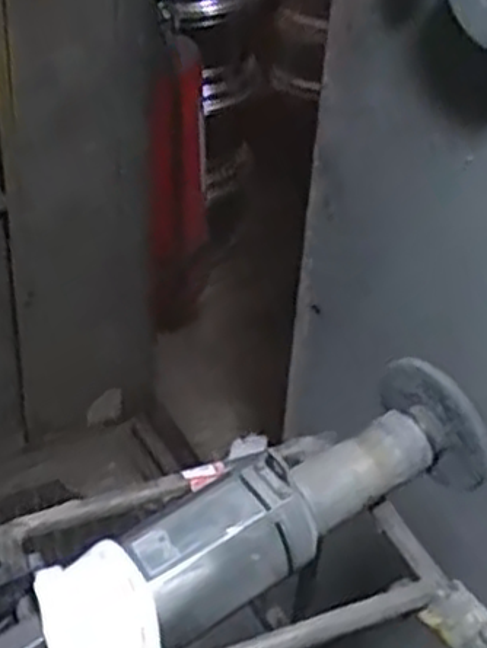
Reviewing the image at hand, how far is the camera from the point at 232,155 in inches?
86.81

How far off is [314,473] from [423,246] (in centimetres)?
30.4

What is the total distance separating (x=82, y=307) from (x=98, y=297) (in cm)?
3.7

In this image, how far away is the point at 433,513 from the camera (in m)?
0.960

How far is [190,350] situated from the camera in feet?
6.184

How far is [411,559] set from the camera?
0.787m

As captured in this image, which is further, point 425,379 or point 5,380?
point 5,380

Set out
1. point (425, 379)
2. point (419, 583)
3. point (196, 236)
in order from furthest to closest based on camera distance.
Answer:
point (196, 236)
point (425, 379)
point (419, 583)

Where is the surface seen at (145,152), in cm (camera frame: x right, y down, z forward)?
(-16.7, -29.3, 159.4)

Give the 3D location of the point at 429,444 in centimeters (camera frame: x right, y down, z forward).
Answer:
(15.6, 10.1, 82.8)

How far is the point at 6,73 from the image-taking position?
1367 millimetres

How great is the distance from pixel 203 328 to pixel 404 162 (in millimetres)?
940

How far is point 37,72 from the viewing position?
53.42 inches

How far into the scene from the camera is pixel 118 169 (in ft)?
5.212

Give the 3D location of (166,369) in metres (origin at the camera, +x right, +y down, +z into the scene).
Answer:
(-0.153, 0.089, 1.894)

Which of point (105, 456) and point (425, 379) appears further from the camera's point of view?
point (105, 456)

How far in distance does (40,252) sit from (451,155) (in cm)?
91.3

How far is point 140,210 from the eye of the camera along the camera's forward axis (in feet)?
5.500

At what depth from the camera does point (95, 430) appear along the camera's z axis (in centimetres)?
171.0

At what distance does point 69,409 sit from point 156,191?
0.506 metres

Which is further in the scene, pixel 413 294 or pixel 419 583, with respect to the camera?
pixel 413 294

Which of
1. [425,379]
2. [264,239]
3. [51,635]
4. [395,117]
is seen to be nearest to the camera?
[51,635]

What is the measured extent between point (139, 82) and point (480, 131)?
0.729 m
